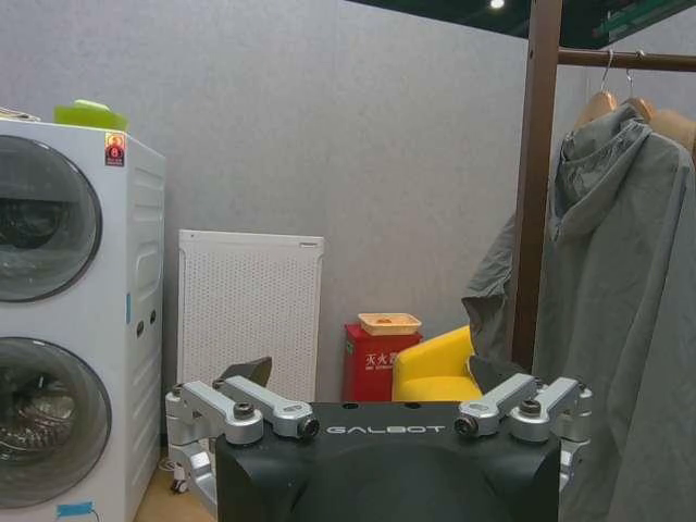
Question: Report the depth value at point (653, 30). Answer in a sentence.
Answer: The range from the camera to point (653, 30) is 6.8 feet.

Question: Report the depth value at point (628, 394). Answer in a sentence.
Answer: The range from the camera to point (628, 394) is 1.6 feet.

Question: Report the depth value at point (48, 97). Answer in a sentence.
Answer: The range from the camera to point (48, 97) is 5.8 feet.

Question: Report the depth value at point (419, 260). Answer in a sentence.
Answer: The range from the camera to point (419, 260) is 7.6 feet.

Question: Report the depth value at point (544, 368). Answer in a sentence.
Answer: The range from the camera to point (544, 368) is 2.4 feet.

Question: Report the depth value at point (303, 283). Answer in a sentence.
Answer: The range from the camera to point (303, 283) is 5.7 feet.

